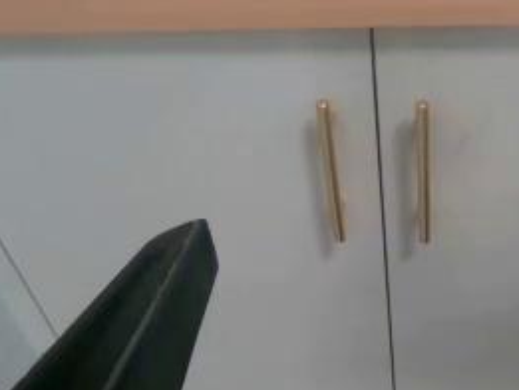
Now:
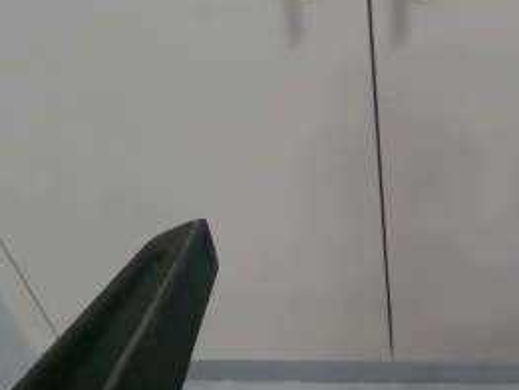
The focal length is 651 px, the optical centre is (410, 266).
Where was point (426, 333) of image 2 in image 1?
out of view
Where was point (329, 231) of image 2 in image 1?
[348, 375]
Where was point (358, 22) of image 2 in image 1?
[375, 248]
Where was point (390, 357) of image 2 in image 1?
out of view
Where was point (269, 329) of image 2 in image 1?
out of view
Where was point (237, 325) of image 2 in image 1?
out of view
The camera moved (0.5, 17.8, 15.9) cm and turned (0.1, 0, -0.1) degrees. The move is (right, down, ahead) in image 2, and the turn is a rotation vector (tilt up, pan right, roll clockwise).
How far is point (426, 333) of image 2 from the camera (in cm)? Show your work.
In image 1: out of view, so can't triangulate
Estimated depth ≈ 79.6 cm
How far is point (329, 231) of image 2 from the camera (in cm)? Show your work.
In image 1: (348, 375)
Lens distortion: small
Without the rotation = (348, 375) rotated by (-0.1, 0, 0.1) degrees = (348, 376)
Disparity in y = 376 − 231 = 145 px
Pixels from centre = 376 − 266 = 110 px
Depth = (focal length × move down − pixels from centre × move ahead) / disparity = (651 × 17.8 − 110 × 15.9) / 145 = (11587.8 − 1749) / 145 = 9838.8 / 145 = 67.9 cm
